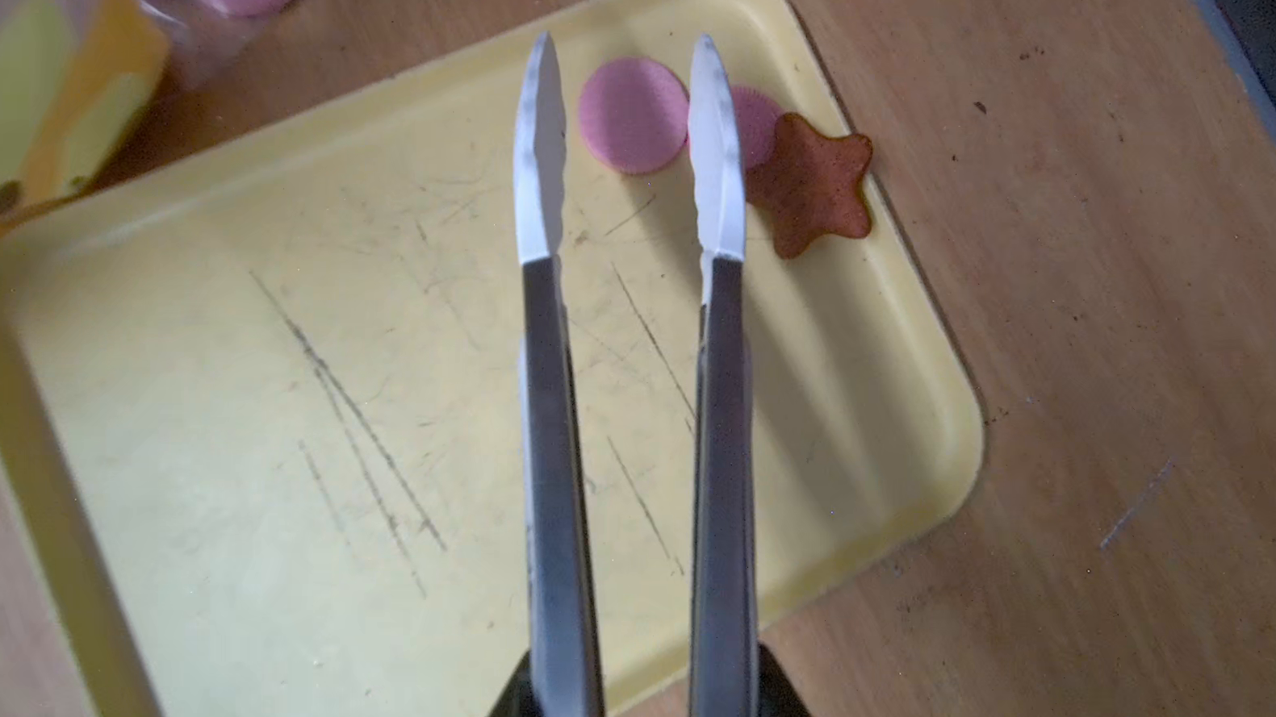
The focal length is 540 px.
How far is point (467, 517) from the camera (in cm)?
19.2
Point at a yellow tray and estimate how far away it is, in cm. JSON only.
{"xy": [281, 547], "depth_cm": 18.5}
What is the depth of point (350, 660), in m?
0.183
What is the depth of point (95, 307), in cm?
18.7
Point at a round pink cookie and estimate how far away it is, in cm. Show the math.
Location: (631, 93)
Edge pixels: (633, 57), (633, 173)
Size in pixels = 173 - 57 = 116 px
Real size ~ 4.4 cm
Distance from the camera = focal length * real size / size in pixels = 540 * 4.4 / 116 = 20.5 cm
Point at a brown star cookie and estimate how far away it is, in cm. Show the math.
Location: (803, 187)
Edge pixels: (807, 246), (809, 123)
Size in pixels = sqrt((809 - 807)**2 + (246 - 123)**2) = 123 px
Real size ~ 4.4 cm
Distance from the camera = focal length * real size / size in pixels = 540 * 4.4 / 123 = 19.3 cm
